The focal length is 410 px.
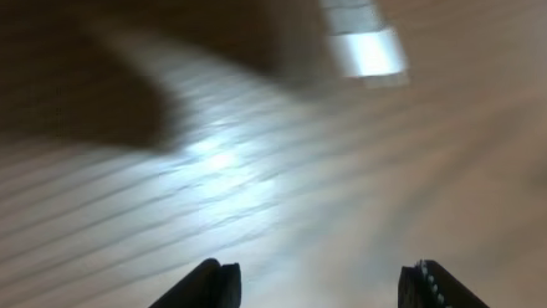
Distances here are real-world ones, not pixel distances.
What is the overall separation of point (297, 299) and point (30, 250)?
0.314 feet

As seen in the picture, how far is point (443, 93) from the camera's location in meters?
0.14

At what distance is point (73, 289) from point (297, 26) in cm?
10.5

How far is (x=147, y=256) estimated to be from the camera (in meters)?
0.14

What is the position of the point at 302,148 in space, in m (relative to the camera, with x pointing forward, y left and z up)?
(0.134, -0.010, 0.002)

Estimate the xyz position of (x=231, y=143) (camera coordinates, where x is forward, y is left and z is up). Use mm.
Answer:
(125, 12, 3)

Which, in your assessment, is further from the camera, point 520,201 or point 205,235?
point 520,201

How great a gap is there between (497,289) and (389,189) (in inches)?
4.74

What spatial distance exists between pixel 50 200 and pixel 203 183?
41 mm

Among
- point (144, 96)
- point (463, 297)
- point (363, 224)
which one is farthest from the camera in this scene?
point (363, 224)

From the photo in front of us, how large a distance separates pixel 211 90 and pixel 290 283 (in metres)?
0.09

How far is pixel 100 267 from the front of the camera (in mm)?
132

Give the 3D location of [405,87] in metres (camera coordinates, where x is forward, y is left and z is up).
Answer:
(0.135, -0.046, 0.023)

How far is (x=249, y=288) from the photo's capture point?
0.16 meters

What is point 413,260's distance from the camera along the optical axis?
0.18 meters

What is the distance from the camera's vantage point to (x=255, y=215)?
0.14m

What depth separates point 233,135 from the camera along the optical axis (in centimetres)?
12.4

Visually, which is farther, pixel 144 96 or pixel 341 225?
pixel 341 225

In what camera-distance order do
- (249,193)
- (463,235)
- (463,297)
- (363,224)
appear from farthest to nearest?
(463,235) → (363,224) → (249,193) → (463,297)

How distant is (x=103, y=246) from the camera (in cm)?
12.9

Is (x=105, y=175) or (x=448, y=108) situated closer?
(x=105, y=175)

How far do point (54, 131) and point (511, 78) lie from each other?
0.509 feet

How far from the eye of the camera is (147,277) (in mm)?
139
